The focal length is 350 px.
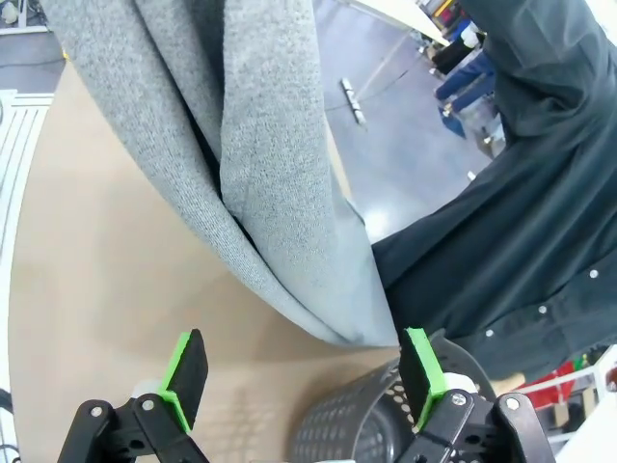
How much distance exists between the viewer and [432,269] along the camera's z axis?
532 mm

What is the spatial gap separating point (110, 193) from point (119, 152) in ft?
0.264

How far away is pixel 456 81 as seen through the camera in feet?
9.482

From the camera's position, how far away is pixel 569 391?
1597mm

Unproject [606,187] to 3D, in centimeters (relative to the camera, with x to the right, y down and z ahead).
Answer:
(38.2, -6.9, 32.8)

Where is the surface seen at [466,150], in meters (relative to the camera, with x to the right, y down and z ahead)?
(1.453, -0.836, 2.947)

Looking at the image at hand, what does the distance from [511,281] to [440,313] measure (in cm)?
13.0

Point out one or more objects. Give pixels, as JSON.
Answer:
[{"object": "hanging cloth", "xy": [242, 164]}]

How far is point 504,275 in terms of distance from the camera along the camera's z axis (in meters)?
0.439

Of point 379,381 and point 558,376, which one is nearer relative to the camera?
point 379,381

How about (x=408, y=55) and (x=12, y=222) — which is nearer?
(x=12, y=222)

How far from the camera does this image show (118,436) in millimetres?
79

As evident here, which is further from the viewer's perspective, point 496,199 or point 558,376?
point 558,376

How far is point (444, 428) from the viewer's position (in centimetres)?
7.8

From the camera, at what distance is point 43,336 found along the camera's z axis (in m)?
0.337

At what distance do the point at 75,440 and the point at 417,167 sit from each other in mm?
2586

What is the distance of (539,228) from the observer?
0.387 metres

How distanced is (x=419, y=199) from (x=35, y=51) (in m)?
2.731
